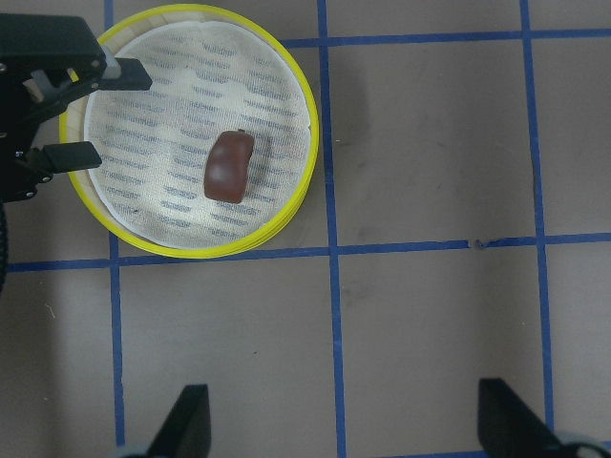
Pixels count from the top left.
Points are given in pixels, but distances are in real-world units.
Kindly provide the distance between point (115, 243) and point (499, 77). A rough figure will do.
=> roughly 48 centimeters
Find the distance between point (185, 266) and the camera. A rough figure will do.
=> roughly 49 centimeters
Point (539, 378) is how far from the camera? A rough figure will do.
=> roughly 50 centimeters
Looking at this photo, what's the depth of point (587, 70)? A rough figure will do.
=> roughly 51 centimeters
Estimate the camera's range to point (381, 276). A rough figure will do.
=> roughly 50 centimeters
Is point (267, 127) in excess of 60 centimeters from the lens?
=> nope
